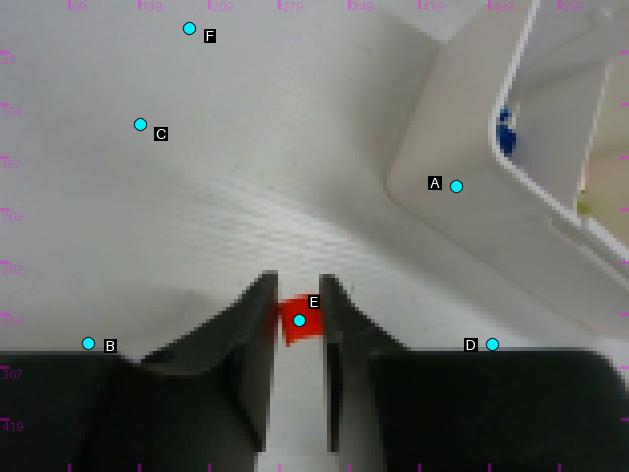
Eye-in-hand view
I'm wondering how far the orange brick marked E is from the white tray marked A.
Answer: 102 mm.
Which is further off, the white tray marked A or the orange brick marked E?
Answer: The white tray.
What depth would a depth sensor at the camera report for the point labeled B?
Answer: 173 mm.
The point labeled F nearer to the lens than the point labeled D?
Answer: Yes.
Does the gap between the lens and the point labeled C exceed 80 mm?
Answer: Yes.
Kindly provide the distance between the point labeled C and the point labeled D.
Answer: 253 mm.
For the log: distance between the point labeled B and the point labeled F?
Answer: 160 mm.
